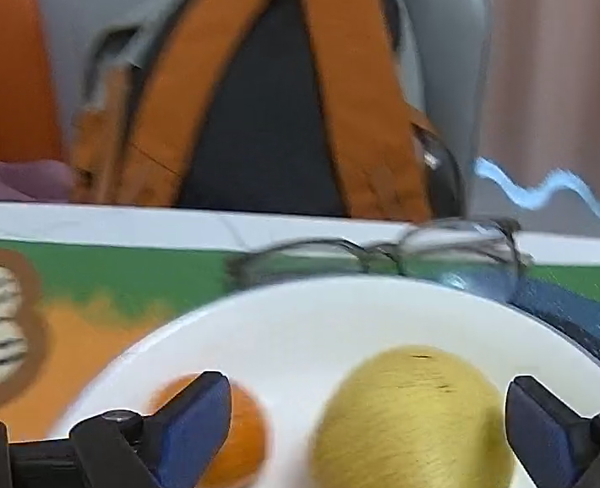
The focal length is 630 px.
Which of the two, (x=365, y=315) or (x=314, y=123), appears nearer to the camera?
(x=365, y=315)

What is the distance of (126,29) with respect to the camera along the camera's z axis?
2.121 ft

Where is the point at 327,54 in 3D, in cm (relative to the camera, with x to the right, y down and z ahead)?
(2.2, -16.5, 53.4)

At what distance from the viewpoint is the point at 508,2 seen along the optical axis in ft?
4.001

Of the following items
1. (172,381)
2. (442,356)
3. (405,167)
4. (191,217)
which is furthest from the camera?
(405,167)

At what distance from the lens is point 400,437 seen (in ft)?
0.514

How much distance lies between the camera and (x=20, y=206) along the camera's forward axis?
0.393 m

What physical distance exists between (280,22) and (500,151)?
1000 millimetres

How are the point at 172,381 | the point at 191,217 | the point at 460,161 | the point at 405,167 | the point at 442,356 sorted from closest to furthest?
the point at 442,356 → the point at 172,381 → the point at 191,217 → the point at 405,167 → the point at 460,161

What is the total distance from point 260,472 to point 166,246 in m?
0.159

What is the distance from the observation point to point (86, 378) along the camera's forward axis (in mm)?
274

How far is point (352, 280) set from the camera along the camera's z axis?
0.241 metres

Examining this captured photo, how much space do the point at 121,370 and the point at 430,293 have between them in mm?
119

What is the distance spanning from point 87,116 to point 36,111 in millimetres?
307

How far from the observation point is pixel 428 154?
21.36 inches

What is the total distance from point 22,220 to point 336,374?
0.824 feet

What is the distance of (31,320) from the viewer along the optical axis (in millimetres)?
307

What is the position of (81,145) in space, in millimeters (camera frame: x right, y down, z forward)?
(-231, -101, 630)

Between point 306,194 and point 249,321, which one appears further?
point 306,194

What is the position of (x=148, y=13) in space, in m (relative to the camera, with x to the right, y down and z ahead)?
(-0.169, -0.248, 0.641)

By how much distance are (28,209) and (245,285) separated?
0.183 meters

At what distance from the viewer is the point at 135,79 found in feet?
1.940

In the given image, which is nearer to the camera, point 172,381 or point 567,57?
point 172,381
